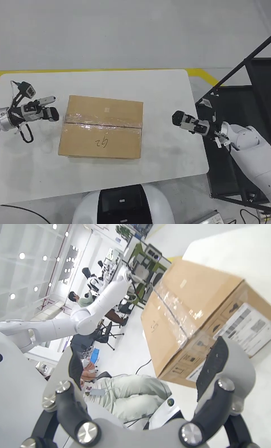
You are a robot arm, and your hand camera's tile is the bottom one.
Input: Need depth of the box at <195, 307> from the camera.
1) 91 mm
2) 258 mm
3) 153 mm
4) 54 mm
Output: 2) 258 mm
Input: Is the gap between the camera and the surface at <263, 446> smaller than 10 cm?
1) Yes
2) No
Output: 2) No
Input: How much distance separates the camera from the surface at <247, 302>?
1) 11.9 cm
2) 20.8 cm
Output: 2) 20.8 cm
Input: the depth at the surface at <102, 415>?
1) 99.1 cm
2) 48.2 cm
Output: 2) 48.2 cm
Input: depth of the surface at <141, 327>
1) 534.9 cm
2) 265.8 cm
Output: 2) 265.8 cm
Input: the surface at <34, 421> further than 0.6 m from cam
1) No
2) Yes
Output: 1) No
